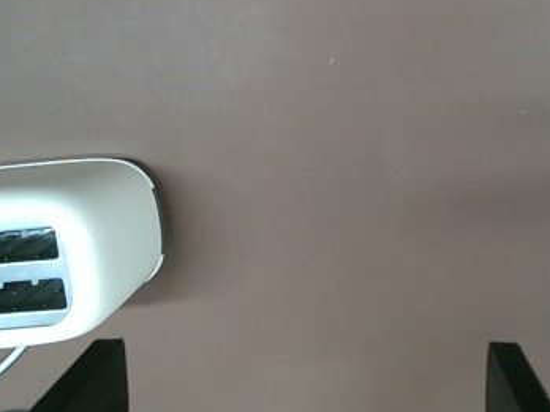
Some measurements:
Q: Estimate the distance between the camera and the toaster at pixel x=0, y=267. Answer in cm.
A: It's about 49.6 centimeters away.
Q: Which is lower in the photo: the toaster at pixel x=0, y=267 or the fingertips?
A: The fingertips are lower in the photo.
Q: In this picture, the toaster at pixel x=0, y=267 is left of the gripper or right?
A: My answer: left.
